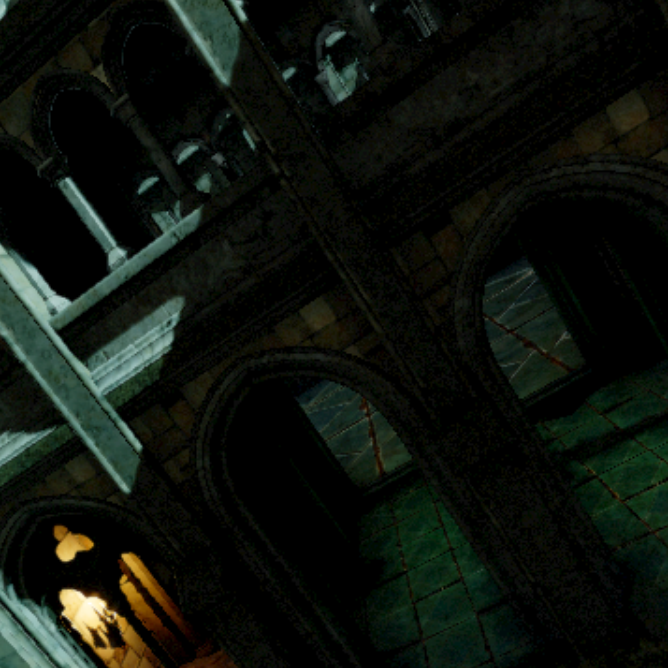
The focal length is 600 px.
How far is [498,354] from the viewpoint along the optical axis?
1543 centimetres

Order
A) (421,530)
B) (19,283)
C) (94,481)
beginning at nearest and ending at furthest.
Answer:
(19,283), (94,481), (421,530)

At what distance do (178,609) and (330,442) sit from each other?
23.8 ft

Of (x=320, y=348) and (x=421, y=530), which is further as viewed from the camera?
(x=421, y=530)

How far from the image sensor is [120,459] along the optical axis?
6.09 metres

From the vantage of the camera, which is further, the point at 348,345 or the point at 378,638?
the point at 378,638

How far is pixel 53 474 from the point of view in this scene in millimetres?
6380

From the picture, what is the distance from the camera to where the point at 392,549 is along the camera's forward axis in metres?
10.4

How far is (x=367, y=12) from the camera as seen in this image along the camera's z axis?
5757mm

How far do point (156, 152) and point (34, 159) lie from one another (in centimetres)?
125

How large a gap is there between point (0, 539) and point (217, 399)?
130 inches

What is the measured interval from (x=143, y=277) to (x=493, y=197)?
11.2ft

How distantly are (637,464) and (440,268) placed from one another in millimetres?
5107

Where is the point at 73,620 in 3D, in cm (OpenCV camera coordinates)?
(-396, 438, 832)

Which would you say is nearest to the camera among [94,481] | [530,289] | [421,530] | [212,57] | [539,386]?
[212,57]

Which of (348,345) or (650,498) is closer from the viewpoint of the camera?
(348,345)

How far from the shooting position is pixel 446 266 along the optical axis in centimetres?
605

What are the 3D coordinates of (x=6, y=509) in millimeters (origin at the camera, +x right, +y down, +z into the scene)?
(-3858, 2078, 6455)

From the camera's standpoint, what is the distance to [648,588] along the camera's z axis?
6963mm

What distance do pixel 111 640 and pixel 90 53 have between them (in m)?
8.26

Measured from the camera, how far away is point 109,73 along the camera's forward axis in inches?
224

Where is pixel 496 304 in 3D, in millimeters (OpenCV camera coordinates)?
(4841, -785, 19263)

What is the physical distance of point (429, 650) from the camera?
25.5 ft
